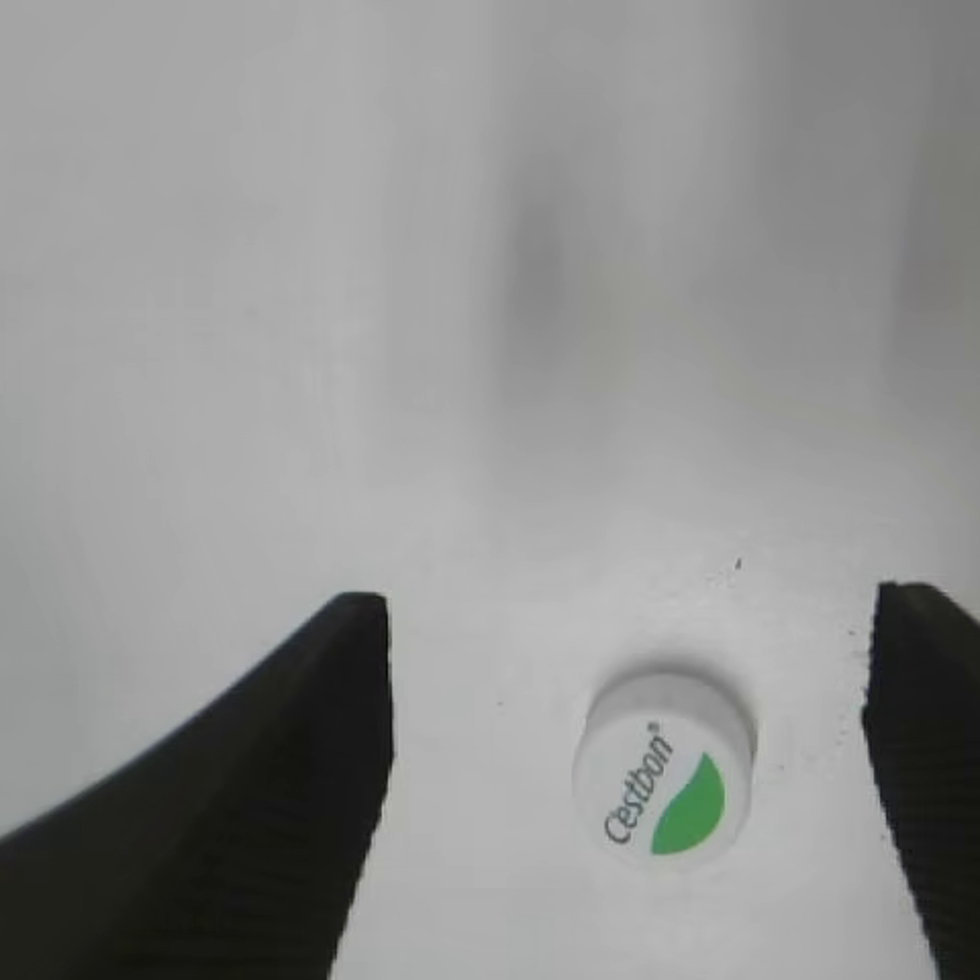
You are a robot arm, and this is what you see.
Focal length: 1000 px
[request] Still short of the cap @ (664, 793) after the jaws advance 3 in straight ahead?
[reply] nope
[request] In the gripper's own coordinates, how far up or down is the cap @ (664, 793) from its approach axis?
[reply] down by 2.1 in
